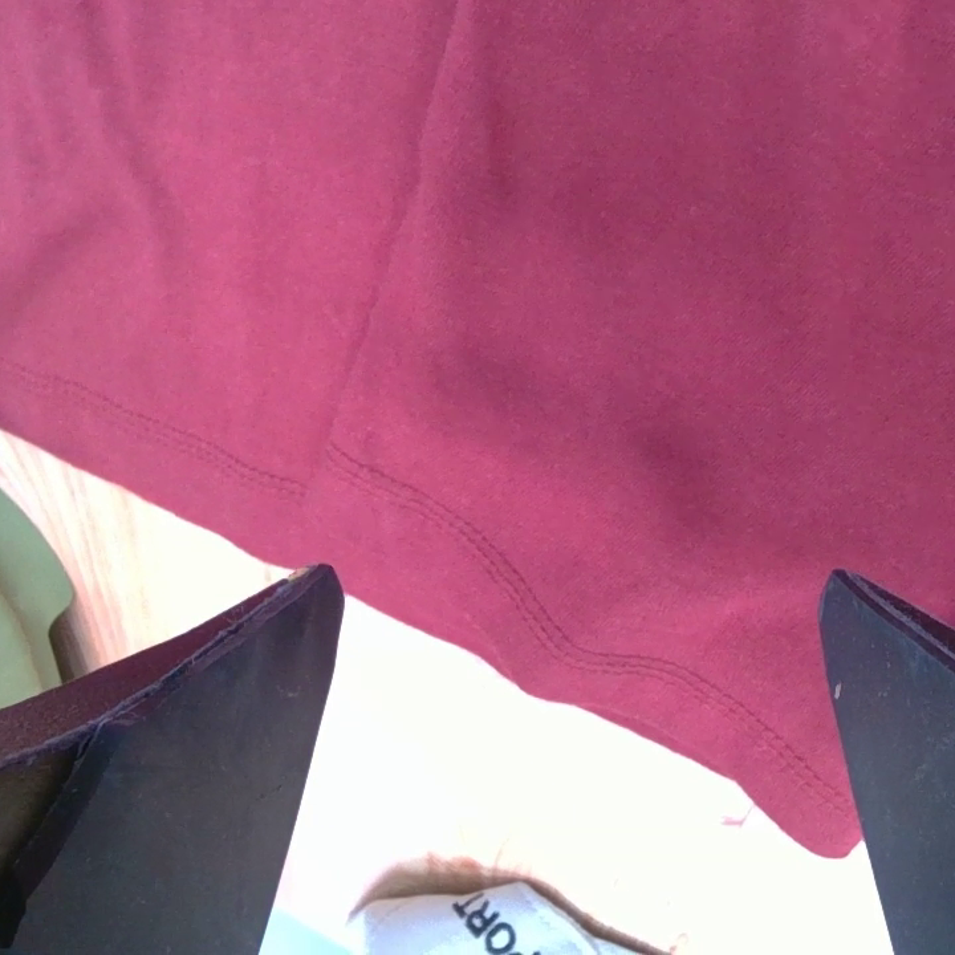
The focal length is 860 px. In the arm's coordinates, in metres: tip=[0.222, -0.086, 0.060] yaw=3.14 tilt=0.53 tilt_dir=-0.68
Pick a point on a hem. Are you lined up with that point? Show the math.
Hem: pixel (535, 657)
Going straight down, the gripper lands at: (674, 471)
Offset right in the image ≈ -0.037 m
Offset up in the image ≈ -0.071 m
Image right, in the arm's axes = (cos(yaw), sin(yaw)) = (cos(3.14), sin(3.14)) = (-1.000, 0.002)
Image up, in the arm's axes = (-sin(yaw), cos(yaw)) = (-0.002, -1.000)
Move = offset right × image right + offset up × image up = -0.037 × (-1.000, 0.002) + (-0.071) × (-0.002, -1.000) = (0.037, 0.071) m
Target = tip + move = (0.222, -0.086) + (0.037, 0.071) = (0.259, -0.015) m
Distance to move = √(0.037² + 0.071²) = 0.080 m
Lined up (within 0.02 m)? 0.080 ≥ 0.02, so no
